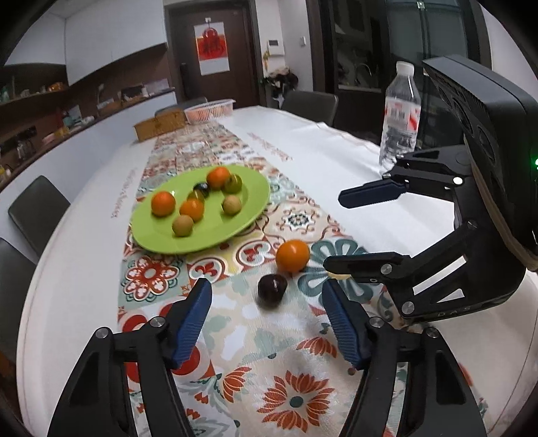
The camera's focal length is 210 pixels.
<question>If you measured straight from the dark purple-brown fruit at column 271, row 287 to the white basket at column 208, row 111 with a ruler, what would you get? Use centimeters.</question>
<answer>Approximately 94.1 cm</answer>
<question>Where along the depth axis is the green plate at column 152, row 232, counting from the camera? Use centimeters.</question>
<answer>Approximately 25.4 cm</answer>
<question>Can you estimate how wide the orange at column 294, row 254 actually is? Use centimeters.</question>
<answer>Approximately 3.3 cm</answer>
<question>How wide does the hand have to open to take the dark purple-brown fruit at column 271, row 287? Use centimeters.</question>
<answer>Approximately 2.4 cm</answer>
